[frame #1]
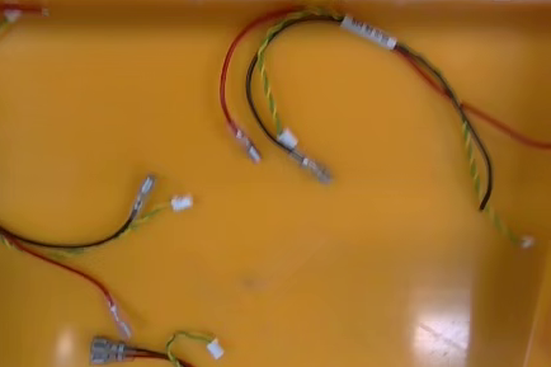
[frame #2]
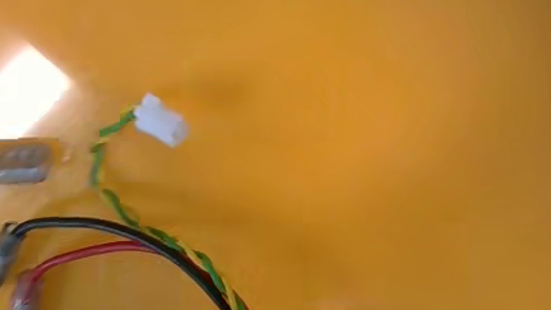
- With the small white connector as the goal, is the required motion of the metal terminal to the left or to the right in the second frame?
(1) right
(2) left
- (1) right
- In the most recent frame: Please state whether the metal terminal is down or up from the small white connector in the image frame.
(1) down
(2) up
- (1) down
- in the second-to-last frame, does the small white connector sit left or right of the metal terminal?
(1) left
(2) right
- (2) right
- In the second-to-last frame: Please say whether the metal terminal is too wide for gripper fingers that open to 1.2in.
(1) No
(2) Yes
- (1) No
